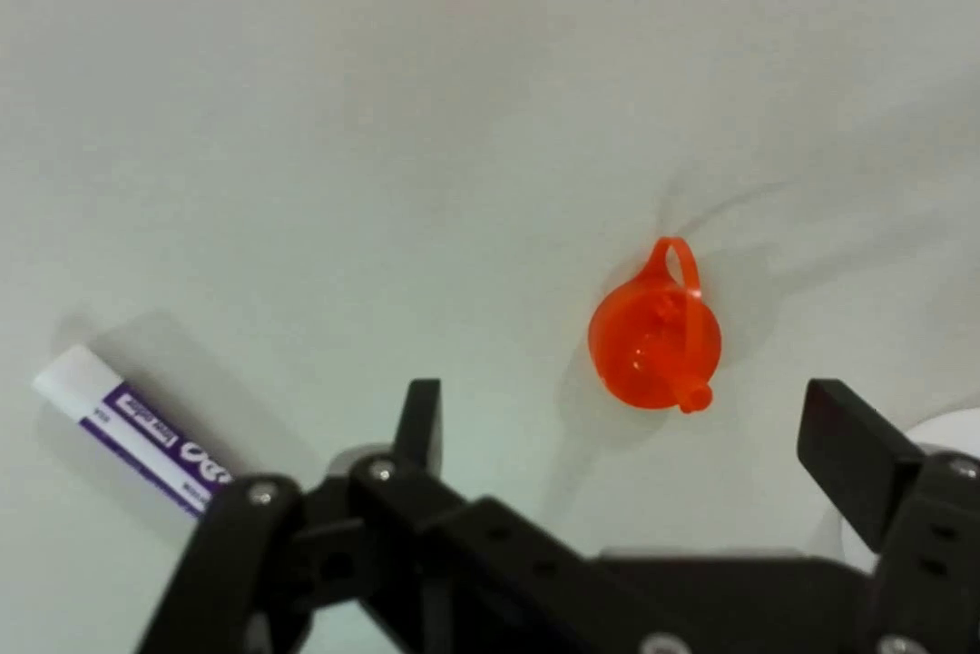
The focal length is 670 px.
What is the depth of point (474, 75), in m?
0.193
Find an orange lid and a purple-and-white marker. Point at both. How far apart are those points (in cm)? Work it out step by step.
Orange lid: at (656, 343), depth: about 19.5 cm
Purple-and-white marker: at (79, 384), depth: about 20.1 cm
Gap in the image plane: about 17.3 cm
Depth gap = 20.1 - 19.5 = 0.6 cm
Total distance = sqrt(gap in the image plane^2 + depth gap^2) = sqrt(17.3^2 + 0.6^2) = 17.3 cm
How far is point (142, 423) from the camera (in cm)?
20.6
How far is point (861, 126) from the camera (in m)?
0.202
